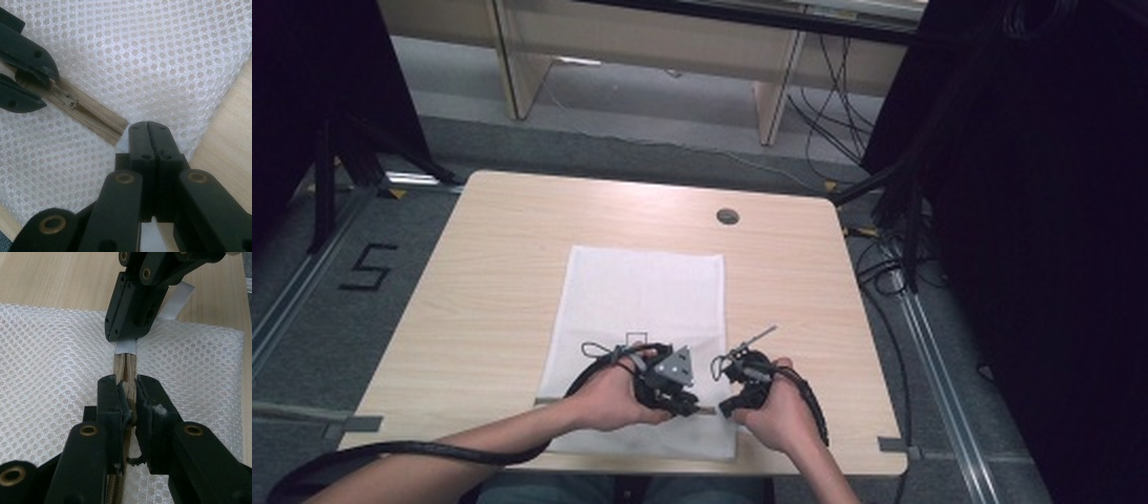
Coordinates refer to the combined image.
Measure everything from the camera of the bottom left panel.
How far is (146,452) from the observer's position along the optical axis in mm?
79

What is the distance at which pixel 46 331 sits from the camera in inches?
5.52

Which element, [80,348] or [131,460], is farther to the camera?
[80,348]

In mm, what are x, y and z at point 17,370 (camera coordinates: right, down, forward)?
(-64, -5, 129)

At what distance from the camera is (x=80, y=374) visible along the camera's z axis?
13.1cm

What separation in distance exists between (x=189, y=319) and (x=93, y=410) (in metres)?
0.109

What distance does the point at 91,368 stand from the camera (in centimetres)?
13.3

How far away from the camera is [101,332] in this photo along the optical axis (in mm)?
143

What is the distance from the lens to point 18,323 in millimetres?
141

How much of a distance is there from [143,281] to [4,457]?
0.108 m

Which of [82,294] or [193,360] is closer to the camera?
[193,360]

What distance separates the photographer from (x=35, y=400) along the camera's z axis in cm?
12.2

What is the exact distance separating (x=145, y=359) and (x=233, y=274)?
117 mm

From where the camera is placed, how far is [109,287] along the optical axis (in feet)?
0.559

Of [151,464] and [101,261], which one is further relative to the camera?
[101,261]

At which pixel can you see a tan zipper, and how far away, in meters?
(125, 363), 0.135 meters

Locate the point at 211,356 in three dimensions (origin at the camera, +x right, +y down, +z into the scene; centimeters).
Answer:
(5.0, -1.3, 13.9)

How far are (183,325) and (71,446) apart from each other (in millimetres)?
111
